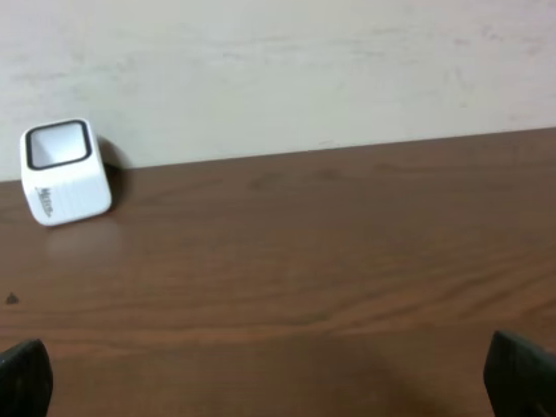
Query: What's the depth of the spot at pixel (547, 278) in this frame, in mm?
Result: Roughly 346 mm.
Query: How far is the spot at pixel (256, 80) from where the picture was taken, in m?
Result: Roughly 0.556 m.
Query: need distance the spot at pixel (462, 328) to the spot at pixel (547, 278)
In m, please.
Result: Roughly 0.097 m.
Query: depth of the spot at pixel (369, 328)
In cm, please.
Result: Roughly 31.3 cm.
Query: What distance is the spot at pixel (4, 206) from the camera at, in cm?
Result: Roughly 53.2 cm.
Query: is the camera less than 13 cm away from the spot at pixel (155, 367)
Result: No.
